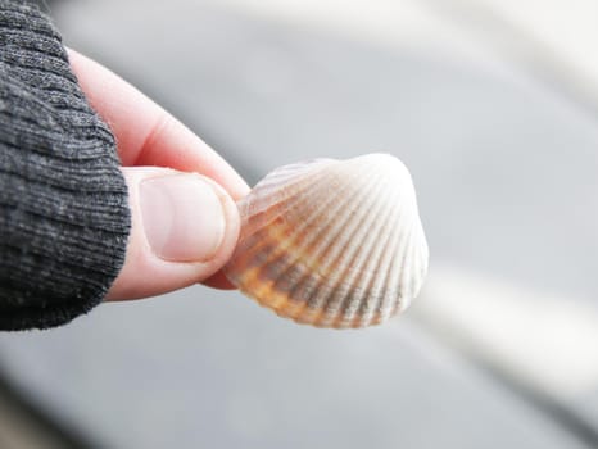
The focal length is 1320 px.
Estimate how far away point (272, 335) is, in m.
0.285
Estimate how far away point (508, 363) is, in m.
0.276
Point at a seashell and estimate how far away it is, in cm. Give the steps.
Pixel: (331, 241)
Opposite edges: (229, 262), (421, 226)
Span in the image = sqrt((421 - 229)^2 + (262 - 226)^2) = 195 px
Physical span ≈ 3.0 cm
Distance = focal length * physical span / span in the image = 1320 * 3.0 / 195 = 20.3 cm
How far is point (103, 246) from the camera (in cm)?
18.5
